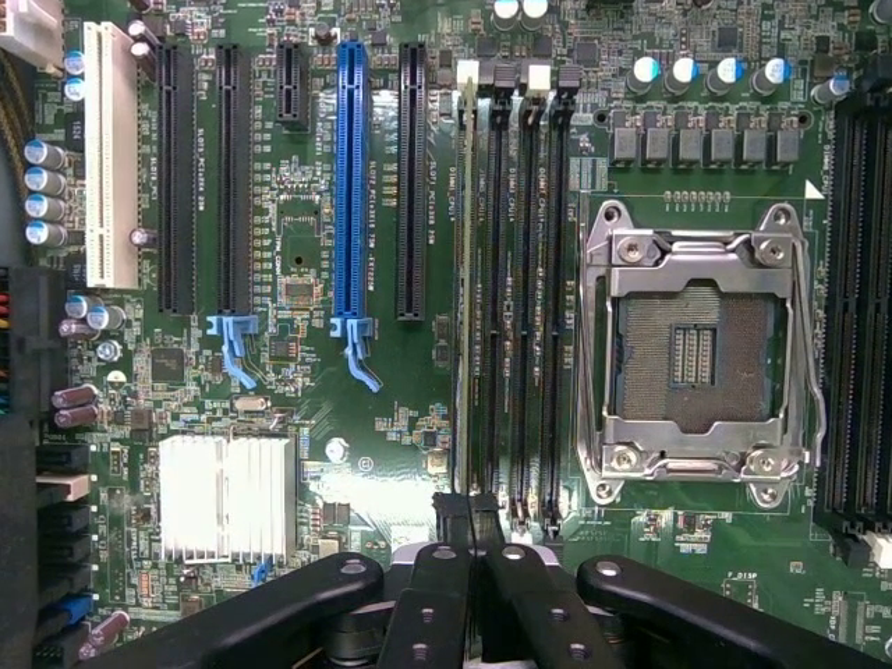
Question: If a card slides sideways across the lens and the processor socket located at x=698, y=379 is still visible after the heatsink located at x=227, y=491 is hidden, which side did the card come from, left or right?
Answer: left

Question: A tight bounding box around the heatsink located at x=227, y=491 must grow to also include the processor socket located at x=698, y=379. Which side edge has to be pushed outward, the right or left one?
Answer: right

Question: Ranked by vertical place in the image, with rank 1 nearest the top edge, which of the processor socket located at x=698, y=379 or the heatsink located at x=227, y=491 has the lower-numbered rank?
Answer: the processor socket

